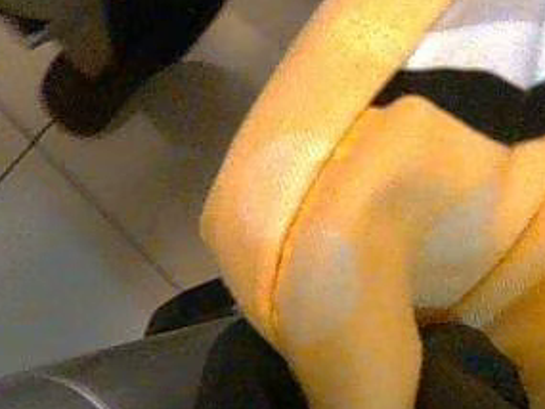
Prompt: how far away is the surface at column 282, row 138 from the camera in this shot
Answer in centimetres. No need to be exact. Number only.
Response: 7

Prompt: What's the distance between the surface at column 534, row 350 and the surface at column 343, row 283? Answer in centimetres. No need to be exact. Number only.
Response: 4

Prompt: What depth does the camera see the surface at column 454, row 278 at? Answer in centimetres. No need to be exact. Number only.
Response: 8

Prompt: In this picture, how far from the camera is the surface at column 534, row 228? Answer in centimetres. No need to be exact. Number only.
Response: 9

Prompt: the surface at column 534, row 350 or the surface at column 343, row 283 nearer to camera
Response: surface at column 343, row 283

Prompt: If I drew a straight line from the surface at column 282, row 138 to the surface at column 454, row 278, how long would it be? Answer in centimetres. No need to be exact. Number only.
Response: 3

